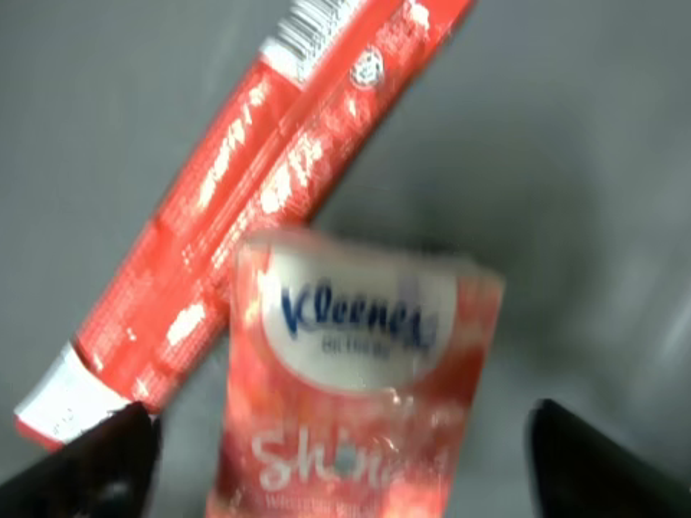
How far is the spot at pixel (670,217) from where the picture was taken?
Estimated at 11.4cm.
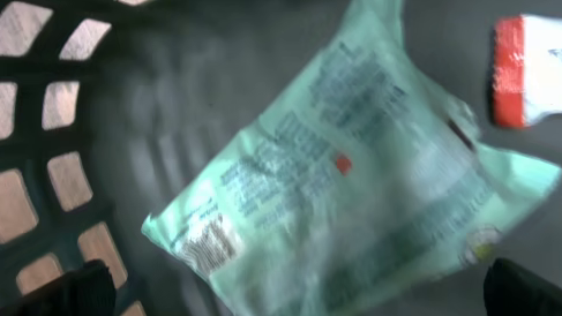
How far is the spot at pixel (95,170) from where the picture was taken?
Estimated at 14.9cm.
